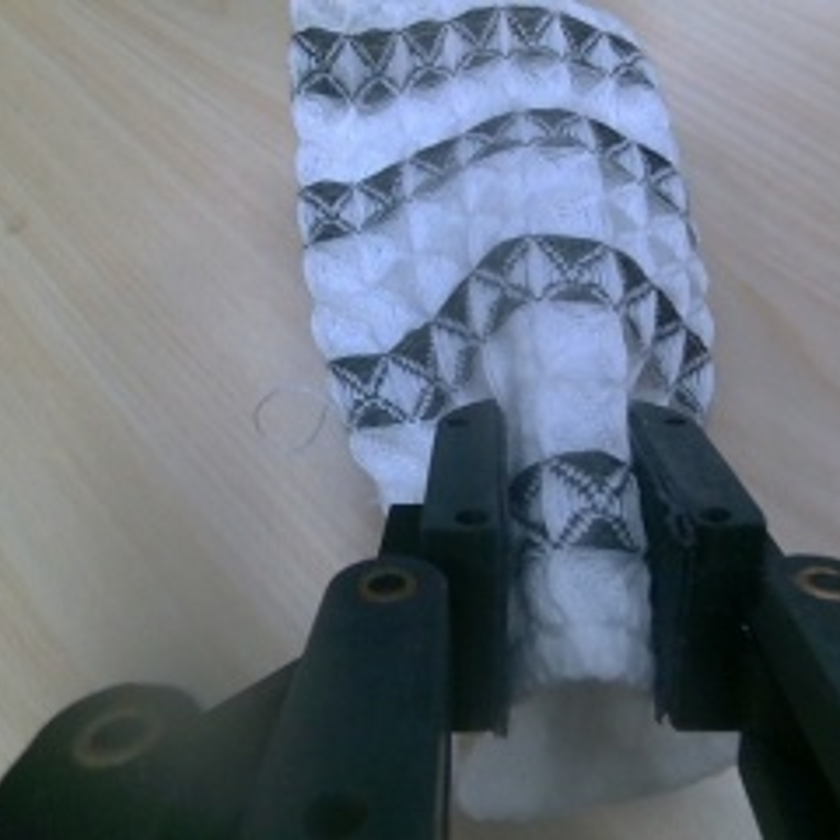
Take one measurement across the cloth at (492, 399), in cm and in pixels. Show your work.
Physical size ≈ 6.1 cm
Opposite edges: (345, 418), (713, 372)
Size in pixels = √((713 − 345)² + (418 − 372)²) = 371 px
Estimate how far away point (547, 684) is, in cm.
8.0
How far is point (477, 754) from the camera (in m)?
0.084
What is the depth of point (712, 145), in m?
0.194
